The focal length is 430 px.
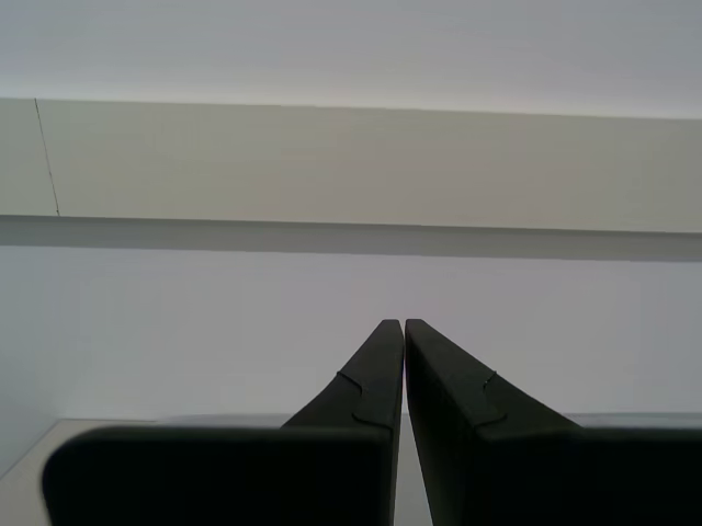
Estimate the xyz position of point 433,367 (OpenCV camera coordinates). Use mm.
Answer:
(13, 18, 77)

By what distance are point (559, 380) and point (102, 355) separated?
24.07 inches

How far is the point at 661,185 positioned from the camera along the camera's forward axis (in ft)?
1.482

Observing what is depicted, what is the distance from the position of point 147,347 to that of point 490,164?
18.79 inches

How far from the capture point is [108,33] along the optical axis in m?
0.417

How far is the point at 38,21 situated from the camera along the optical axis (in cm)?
41.4

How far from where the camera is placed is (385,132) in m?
0.427

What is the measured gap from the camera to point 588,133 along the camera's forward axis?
43.1 cm

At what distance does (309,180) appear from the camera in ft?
1.451

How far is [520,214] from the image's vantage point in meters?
0.458

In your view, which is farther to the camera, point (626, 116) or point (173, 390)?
point (173, 390)

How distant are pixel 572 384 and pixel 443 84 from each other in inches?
16.87

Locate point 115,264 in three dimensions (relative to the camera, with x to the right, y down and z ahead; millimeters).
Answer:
(-296, -2, 521)

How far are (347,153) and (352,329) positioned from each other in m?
0.228

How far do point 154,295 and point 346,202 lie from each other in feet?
0.908

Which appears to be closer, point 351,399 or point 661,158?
point 351,399

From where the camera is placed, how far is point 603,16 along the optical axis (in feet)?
1.382

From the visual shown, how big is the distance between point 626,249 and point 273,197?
427 mm

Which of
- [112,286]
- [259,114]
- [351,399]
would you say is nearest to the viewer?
[351,399]

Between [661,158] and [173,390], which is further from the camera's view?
[173,390]

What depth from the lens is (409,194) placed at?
17.66 inches

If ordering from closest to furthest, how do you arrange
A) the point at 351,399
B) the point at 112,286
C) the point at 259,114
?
the point at 351,399 → the point at 259,114 → the point at 112,286

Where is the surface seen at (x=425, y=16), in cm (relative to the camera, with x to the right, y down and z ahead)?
(6.4, -24.4, 41.9)
